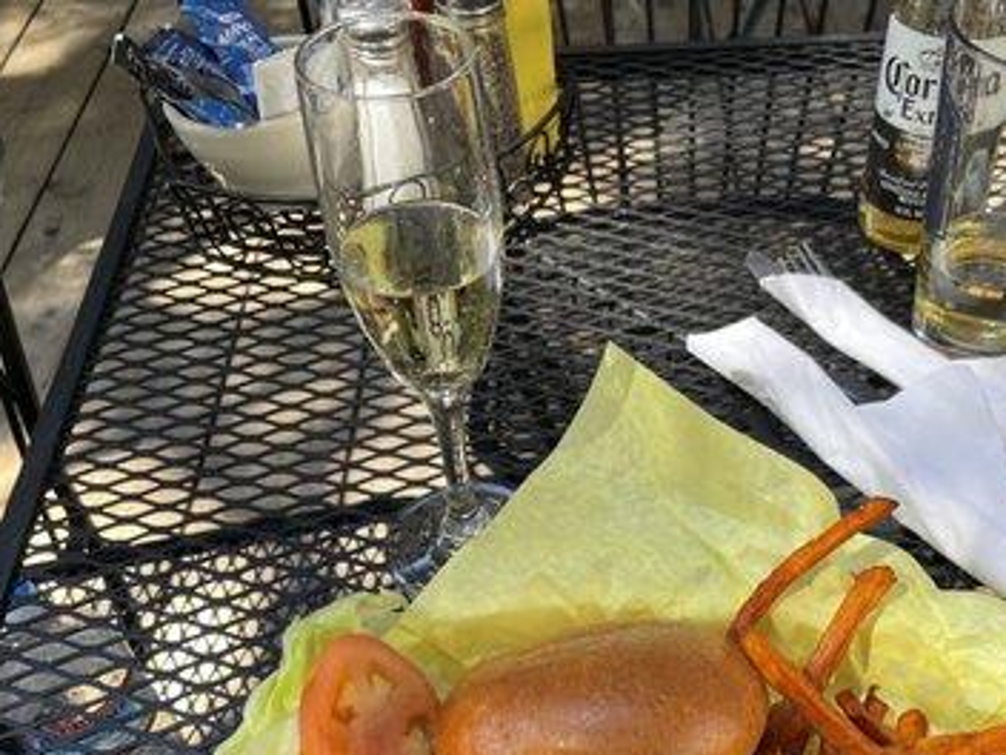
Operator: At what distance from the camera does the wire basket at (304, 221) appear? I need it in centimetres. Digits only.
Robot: 96.9
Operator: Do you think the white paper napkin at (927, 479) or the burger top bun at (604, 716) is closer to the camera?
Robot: burger top bun
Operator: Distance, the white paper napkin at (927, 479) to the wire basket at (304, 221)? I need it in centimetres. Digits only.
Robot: 32.4
